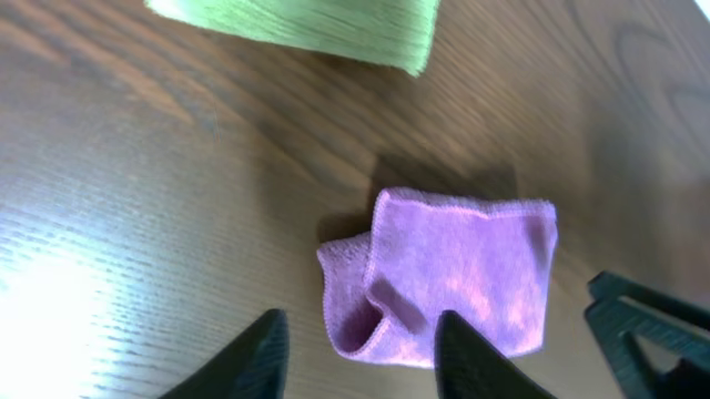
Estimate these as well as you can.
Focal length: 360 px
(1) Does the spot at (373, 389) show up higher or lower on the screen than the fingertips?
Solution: lower
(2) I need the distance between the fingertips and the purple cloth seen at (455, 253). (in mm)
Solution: 151 millimetres
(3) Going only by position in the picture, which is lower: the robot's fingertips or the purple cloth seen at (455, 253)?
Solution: the robot's fingertips
